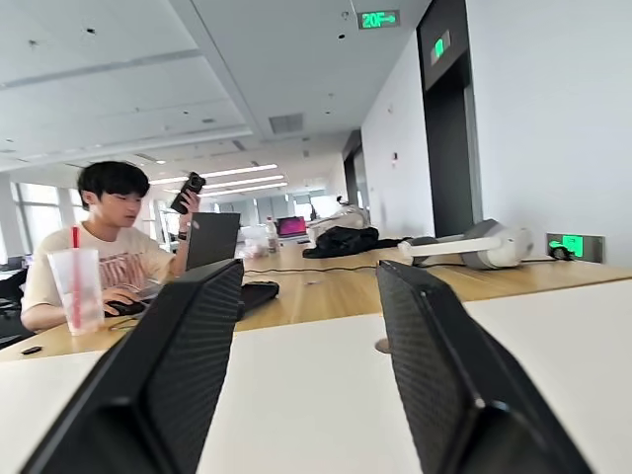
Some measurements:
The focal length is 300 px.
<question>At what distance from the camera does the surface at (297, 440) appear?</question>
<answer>~23.1 centimeters</answer>
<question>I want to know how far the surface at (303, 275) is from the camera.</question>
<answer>~89.9 centimeters</answer>
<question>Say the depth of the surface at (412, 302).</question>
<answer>~7.1 centimeters</answer>
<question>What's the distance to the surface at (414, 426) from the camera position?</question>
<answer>~7.2 centimeters</answer>
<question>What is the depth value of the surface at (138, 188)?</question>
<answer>~102.2 centimeters</answer>
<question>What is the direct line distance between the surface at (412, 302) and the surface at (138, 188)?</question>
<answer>~116.5 centimeters</answer>
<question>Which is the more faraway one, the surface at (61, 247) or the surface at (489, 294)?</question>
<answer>The surface at (61, 247)</answer>
